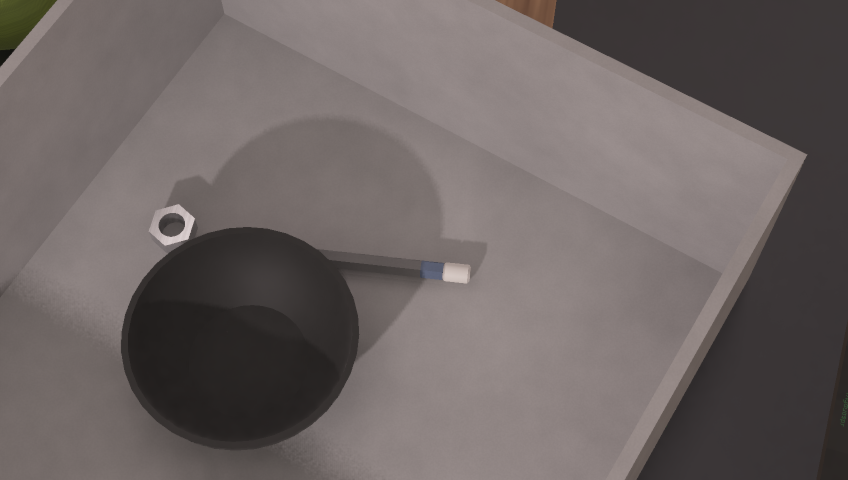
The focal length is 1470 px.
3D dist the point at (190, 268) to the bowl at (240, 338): 3.9 cm
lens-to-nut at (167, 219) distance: 69.8 cm
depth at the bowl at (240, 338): 67.3 cm
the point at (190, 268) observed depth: 66.6 cm
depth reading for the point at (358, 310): 68.3 cm
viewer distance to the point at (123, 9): 65.9 cm
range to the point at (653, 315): 68.1 cm
